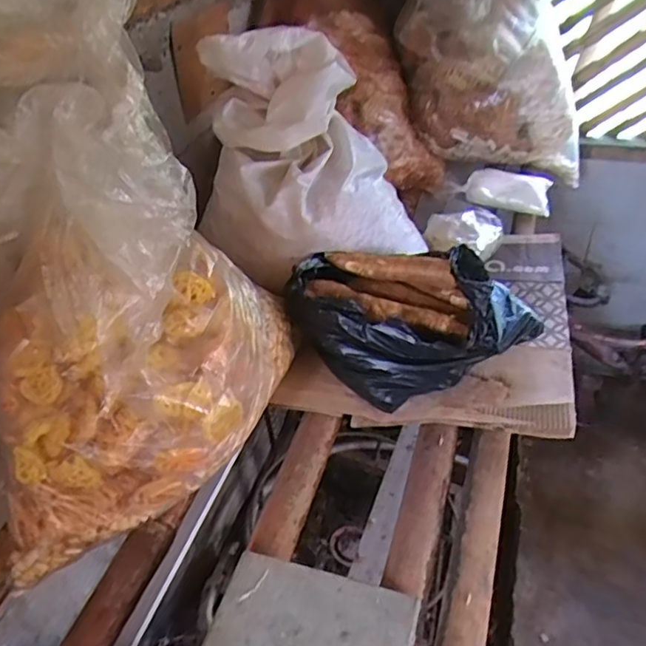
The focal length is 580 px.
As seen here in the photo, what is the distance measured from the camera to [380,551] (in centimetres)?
105.3

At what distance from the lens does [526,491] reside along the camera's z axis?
1.69m

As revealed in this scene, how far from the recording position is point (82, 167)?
521 millimetres

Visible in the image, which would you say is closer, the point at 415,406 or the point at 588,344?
the point at 415,406

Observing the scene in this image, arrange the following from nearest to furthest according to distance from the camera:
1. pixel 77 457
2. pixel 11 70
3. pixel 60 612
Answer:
pixel 11 70 < pixel 77 457 < pixel 60 612

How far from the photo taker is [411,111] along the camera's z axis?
4.128 ft

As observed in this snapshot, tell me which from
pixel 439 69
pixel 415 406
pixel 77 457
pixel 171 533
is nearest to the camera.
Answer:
pixel 77 457

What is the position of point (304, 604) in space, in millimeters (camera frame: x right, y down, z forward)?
(-19, 297, 622)

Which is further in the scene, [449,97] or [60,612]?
[449,97]

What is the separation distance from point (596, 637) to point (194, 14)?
5.358 ft

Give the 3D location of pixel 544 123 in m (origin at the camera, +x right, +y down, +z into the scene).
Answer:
(0.447, -0.404, 1.172)

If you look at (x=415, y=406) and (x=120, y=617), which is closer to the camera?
(x=120, y=617)

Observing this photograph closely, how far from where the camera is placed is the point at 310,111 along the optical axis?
880mm

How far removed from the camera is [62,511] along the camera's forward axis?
678 mm

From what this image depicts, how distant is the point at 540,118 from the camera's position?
1.17 meters

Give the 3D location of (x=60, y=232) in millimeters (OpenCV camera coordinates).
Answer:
(-273, -94, 599)

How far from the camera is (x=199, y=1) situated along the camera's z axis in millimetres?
1073

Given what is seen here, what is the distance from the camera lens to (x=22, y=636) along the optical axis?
936mm

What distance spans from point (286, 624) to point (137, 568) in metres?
0.20

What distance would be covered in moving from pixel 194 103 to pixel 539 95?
0.67 m

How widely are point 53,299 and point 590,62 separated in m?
1.20

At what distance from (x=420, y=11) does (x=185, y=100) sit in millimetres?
486

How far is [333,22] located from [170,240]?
2.786 ft
